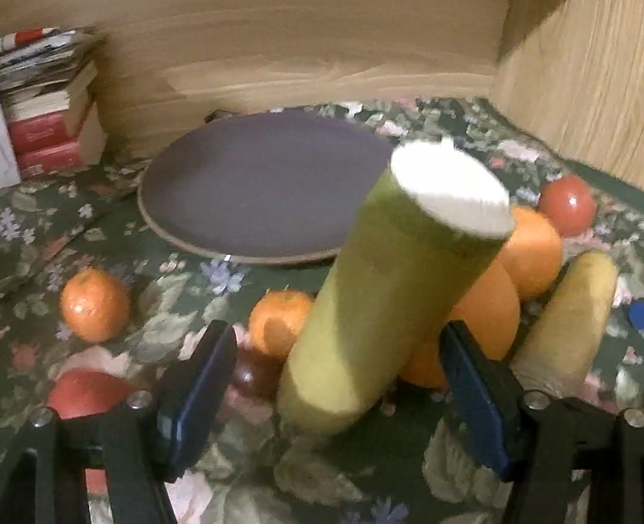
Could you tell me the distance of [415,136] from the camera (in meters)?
0.375

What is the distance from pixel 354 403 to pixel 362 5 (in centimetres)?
39.2

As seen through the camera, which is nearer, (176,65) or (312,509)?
(312,509)

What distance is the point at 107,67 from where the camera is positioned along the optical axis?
288 millimetres

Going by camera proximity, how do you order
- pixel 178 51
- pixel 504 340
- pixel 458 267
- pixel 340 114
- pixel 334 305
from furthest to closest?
pixel 340 114 → pixel 178 51 → pixel 504 340 → pixel 334 305 → pixel 458 267

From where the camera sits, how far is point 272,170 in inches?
10.79

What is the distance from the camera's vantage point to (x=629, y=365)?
140 millimetres

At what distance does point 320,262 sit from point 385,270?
0.128 m

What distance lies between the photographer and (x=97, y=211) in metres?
0.224

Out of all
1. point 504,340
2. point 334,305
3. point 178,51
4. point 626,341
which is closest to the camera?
point 334,305

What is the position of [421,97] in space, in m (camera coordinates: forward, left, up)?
(0.424, -0.127, 0.209)

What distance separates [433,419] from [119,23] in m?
0.405

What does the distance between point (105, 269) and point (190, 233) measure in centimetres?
6.0

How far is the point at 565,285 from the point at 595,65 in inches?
12.28

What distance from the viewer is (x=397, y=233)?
77 millimetres

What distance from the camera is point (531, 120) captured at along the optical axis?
1.314 ft

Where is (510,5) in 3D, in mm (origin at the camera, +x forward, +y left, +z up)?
(355, -252, 342)

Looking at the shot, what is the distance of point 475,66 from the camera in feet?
1.378

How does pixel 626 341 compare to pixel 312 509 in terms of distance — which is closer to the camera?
pixel 312 509

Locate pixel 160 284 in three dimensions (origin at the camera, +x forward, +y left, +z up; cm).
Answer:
(19.3, 9.1, -1.4)

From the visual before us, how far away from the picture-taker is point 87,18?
0.245 m

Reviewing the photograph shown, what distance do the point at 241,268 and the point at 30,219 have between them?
16.9cm

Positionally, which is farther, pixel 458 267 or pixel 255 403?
pixel 255 403
